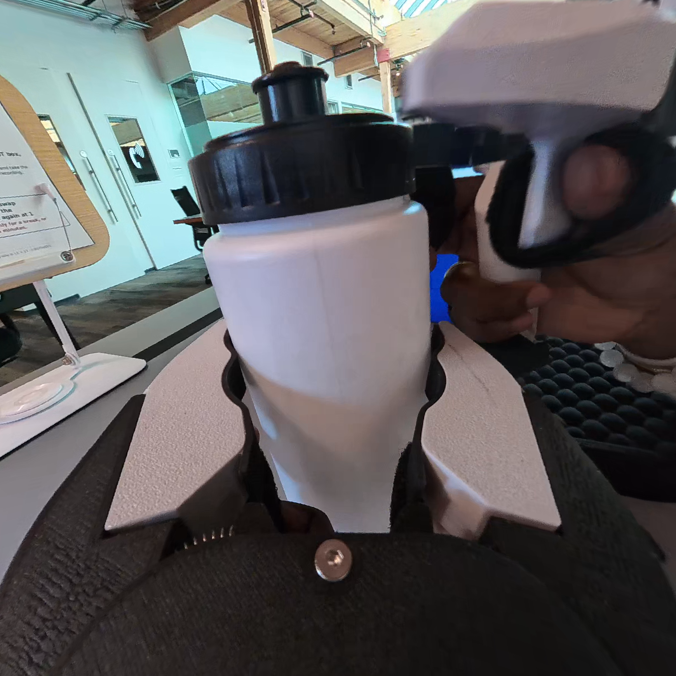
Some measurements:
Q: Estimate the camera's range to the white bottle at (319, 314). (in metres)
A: 0.080 metres.
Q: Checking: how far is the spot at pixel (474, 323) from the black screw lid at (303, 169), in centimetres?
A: 11.6 centimetres.
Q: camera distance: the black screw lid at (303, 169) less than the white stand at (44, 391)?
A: Yes.
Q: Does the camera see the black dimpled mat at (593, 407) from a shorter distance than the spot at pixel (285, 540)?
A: No.
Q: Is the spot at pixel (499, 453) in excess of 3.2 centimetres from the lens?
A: Yes.
